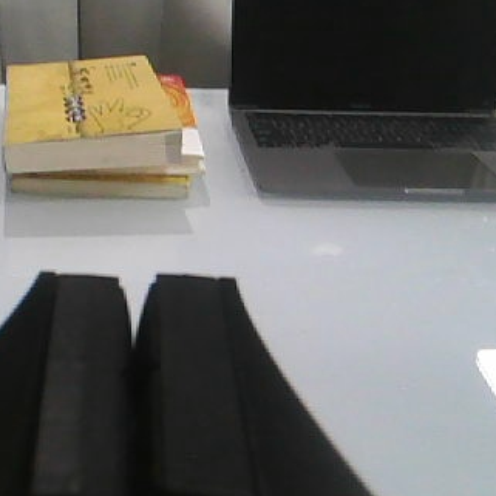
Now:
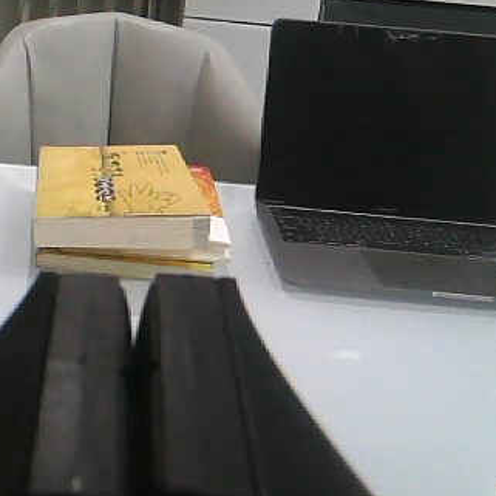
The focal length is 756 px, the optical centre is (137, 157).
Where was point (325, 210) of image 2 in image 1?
[298, 111]
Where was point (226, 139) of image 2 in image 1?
[197, 42]
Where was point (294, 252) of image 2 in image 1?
[269, 158]
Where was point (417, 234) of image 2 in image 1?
[391, 128]
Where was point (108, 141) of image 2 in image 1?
[79, 50]
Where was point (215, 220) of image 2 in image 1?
[188, 132]
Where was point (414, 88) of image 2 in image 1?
out of view
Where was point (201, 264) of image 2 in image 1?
[176, 178]
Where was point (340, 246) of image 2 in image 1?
[314, 147]
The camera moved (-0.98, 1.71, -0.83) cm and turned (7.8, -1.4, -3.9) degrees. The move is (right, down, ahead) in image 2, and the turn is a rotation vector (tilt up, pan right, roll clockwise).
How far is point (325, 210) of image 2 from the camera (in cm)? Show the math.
Match in image 1: (298, 111)
Lens distortion: small
With the camera's turn undone = (298, 111) rotated by (-7.8, 1.4, 3.9) degrees = (317, 226)
Parallax in y = 226 − 210 = 16 px
Pixels from centre = 226 − 157 = 69 px
Depth = (focal length × move down − pixels from centre × move ahead) / parallax = (756 × 1.71 − 69 × (-0.83)) / 16 = (1292.76 − (-57.27)) / 16 = 1350.03 / 16 = 84.4 cm
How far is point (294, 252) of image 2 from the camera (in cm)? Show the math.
Match in image 1: (269, 158)
Lens distortion: small
With the camera's turn undone = (269, 158) rotated by (-7.8, 1.4, 3.9) degrees = (286, 272)
Parallax in y = 272 − 252 = 20 px
Pixels from centre = 272 − 157 = 115 px
Depth = (focal length × move down − pixels from centre × move ahead) / parallax = (756 × 1.71 − 115 × (-0.83)) / 20 = (1292.76 − (-95.45)) / 20 = 1388.21 / 20 = 69.4 cm
